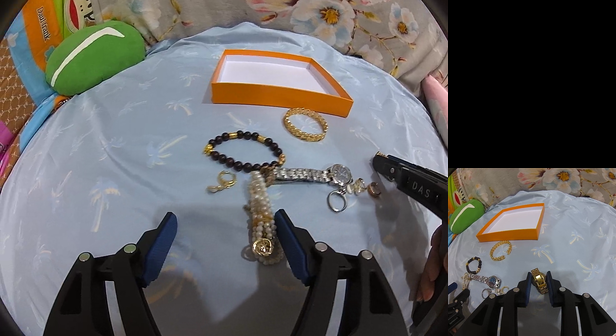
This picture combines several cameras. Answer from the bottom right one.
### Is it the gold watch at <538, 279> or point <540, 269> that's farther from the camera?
Point <540, 269> is deeper.

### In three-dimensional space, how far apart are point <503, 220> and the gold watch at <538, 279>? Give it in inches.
My estimate is 12.0 inches.

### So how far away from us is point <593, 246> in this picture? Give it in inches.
5.6 inches, roughly.

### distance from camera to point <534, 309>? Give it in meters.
The depth is 0.093 meters.

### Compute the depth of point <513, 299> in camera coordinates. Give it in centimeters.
Point <513, 299> sits about 6.0 centimeters away.

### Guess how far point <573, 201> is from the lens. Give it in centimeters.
Its depth is about 28.0 centimeters.

